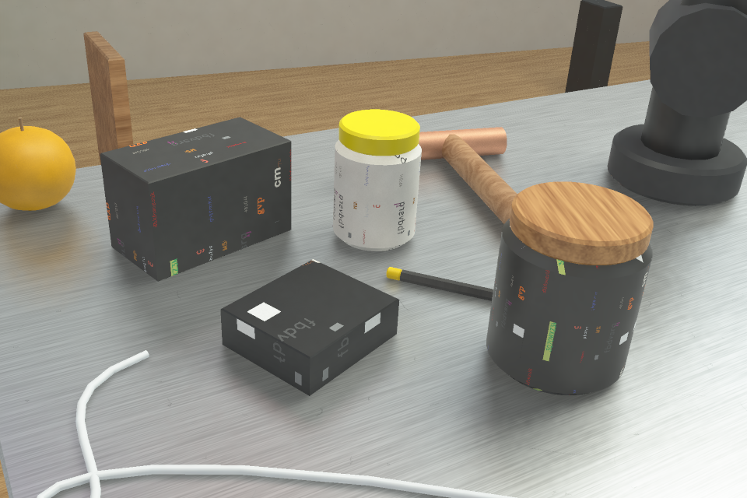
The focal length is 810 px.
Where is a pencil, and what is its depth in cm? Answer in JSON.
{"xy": [440, 283], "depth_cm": 57.0}
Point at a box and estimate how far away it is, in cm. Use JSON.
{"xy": [197, 195], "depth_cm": 56.1}
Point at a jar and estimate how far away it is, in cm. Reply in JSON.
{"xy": [376, 179], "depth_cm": 58.2}
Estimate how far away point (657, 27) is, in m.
0.70
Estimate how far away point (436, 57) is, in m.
3.65
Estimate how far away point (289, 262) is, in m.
0.60
